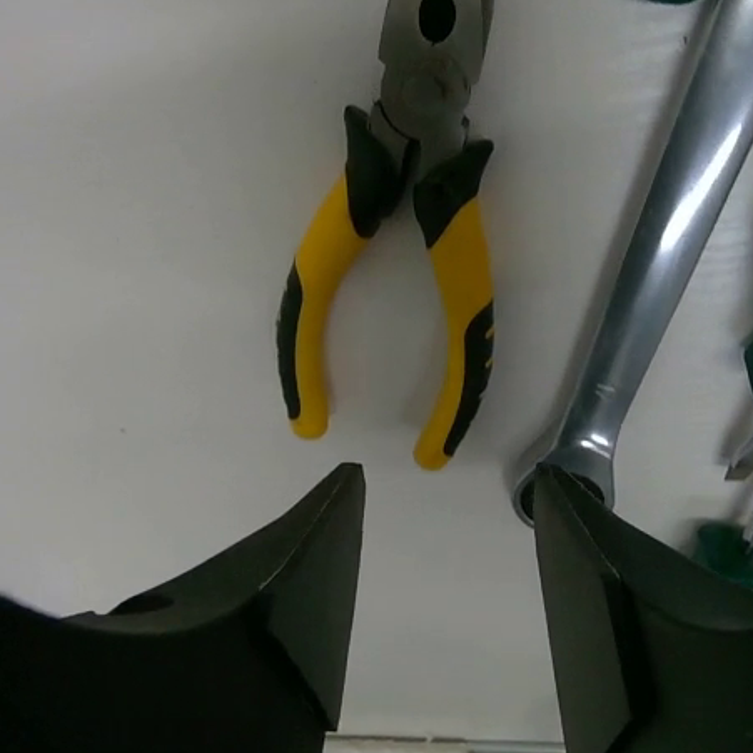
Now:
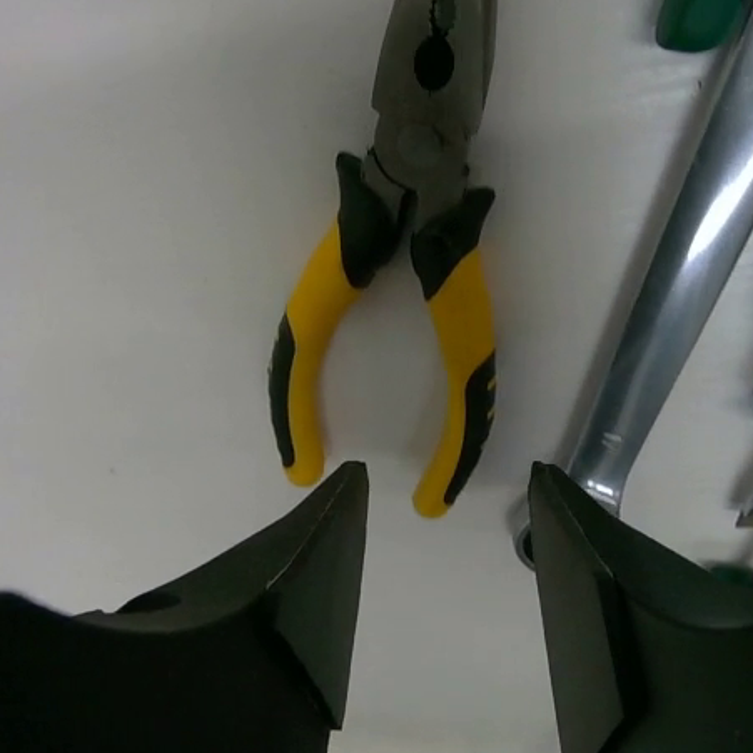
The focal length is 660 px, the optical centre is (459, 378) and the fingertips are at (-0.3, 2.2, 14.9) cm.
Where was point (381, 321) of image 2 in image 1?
[384, 273]
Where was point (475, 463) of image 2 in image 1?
[474, 412]
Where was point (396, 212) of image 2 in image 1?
[400, 162]
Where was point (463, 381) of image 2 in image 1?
[462, 328]
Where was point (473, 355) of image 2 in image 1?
[472, 302]
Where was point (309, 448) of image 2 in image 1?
[314, 403]
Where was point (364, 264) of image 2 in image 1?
[370, 214]
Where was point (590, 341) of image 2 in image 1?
[583, 293]
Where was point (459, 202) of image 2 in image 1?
[460, 152]
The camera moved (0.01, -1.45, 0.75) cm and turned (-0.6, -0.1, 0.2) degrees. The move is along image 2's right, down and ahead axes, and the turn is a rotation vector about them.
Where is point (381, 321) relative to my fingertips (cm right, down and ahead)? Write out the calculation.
In image 1: (384, 273)
Lens distortion: small
Without the rotation = (384, 273) rotated by (0.6, 0.1, -0.2) degrees = (385, 266)
Disparity in y = 266 - 321 = -55 px
Pixels from centre = 266 - 378 = -112 px
Depth = (focal length * move down - pixels from centre * move ahead) / disparity = (660 * (-1.45) - (-112) * 0.75) / (-55) = (-957 - (-84)) / (-55) = -873 / (-55) = 15.9 cm
Right of the camera = (x - centre x) * depth / focal length = (381 - 459) * 15.9 / 660 = -1.9 cm
Down from the camera = (y - centre y) * depth / focal length = (321 - 378) * 15.9 / 660 = -1.4 cm
From the fingertips = (right, down, depth) - fingertips = (-1.9, -1.4, 15.9) - (-0.3, 2.2, 14.9) = (-1.6, -3.6, 1.0) cm
Would the fingertips close on that exact spot? no
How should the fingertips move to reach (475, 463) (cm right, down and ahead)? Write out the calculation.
In image 1: (474, 412)
Lens distortion: small
Without the rotation = (474, 412) rotated by (0.6, 0.1, -0.2) degrees = (475, 405)
Disparity in y = 405 - 463 = -58 px
Pixels from centre = 405 - 378 = 27 px
Depth = (focal length * move down - pixels from centre * move ahead) / disparity = (660 * (-1.45) - 27 * 0.75) / (-58) = (-957 - 20.25) / (-58) = -977.25 / (-58) = 16.8 cm
Right of the camera = (x - centre x) * depth / focal length = (475 - 459) * 16.8 / 660 = 0.4 cm
Down from the camera = (y - centre y) * depth / focal length = (463 - 378) * 16.8 / 660 = 2.2 cm
From the fingertips = (right, down, depth) - fingertips = (0.4, 2.2, 16.8) - (-0.3, 2.2, 14.9) = (0.7, 0.0, 1.9) cm
Would the fingertips close on that exact spot? maybe
